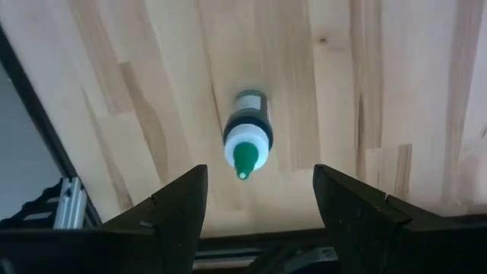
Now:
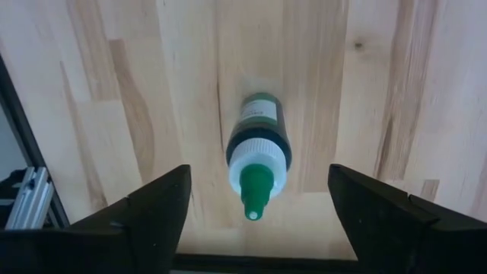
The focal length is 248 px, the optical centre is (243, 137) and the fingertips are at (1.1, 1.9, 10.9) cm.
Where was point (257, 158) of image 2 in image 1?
[245, 138]
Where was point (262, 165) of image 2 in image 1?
[249, 142]
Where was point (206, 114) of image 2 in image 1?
[206, 114]
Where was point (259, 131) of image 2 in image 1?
[245, 118]
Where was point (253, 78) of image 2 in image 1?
[240, 79]
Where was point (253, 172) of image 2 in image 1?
[242, 147]
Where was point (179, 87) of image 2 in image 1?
[181, 94]
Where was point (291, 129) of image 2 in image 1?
[278, 116]
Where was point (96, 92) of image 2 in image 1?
[113, 107]
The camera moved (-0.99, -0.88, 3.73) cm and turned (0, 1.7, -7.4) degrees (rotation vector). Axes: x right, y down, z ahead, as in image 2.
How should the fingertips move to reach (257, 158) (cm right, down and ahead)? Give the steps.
In image 1: (245, 138)
Lens distortion: small
Corrected for the turn = (245, 138) rotated by (0, -1.7, 7.4) degrees = (238, 138)
Shift in y = 138 - 158 = -20 px
Pixels from centre = 138 - 137 = 1 px
Depth = (focal length × move down - pixels from centre × move ahead) / shift = (248 × (-0.88) - 1 × 3.73) / (-20) = (-218.24 - 3.73) / (-20) = -221.97 / (-20) = 11.1 cm
Right of the camera = (x - centre x) × depth / focal length = (257 - 243) × 11.1 / 248 = 0.6 cm
Down from the camera = (y - centre y) × depth / focal length = (158 - 137) × 11.1 / 248 = 0.9 cm
From the fingertips = (right, down, depth) - fingertips = (0.6, 0.9, 11.1) - (1.1, 1.9, 10.9) = (-0.5, -1.0, 0.2) cm
Would the fingertips close on that exact spot? yes
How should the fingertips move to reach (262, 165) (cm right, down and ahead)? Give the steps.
In image 1: (249, 142)
Lens distortion: small
Corrected for the turn = (249, 142) rotated by (0, -1.7, 7.4) degrees = (241, 142)
Shift in y = 142 - 165 = -23 px
Pixels from centre = 142 - 137 = 5 px
Depth = (focal length × move down - pixels from centre × move ahead) / shift = (248 × (-0.88) - 5 × 3.73) / (-23) = (-218.24 - 18.65) / (-23) = -236.89 / (-23) = 10.3 cm
Right of the camera = (x - centre x) × depth / focal length = (262 - 243) × 10.3 / 248 = 0.8 cm
Down from the camera = (y - centre y) × depth / focal length = (165 - 137) × 10.3 / 248 = 1.2 cm
From the fingertips = (right, down, depth) - fingertips = (0.8, 1.2, 10.3) - (1.1, 1.9, 10.9) = (-0.3, -0.7, -0.6) cm
Would the fingertips close on that exact spot? yes
